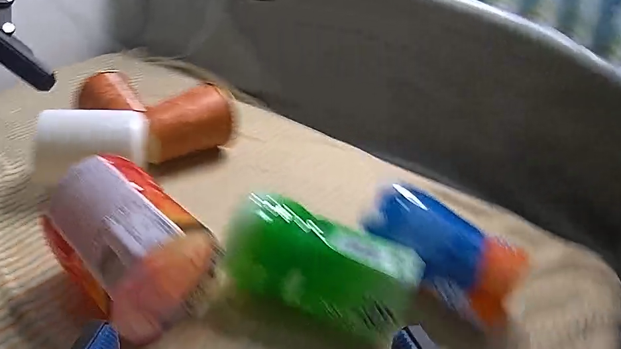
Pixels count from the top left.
The green bottle @ x=357, y=281 measures 5.8 centimeters across.
Measured in 3D, the distance from the green bottle @ x=357, y=281 to the white cup @ x=67, y=134 is 25.6 centimeters.
Of the two, the white cup @ x=67, y=134 and the green bottle @ x=357, y=281, the farther is the white cup.
At full length, the green bottle @ x=357, y=281 measures close to 11.7 centimeters.
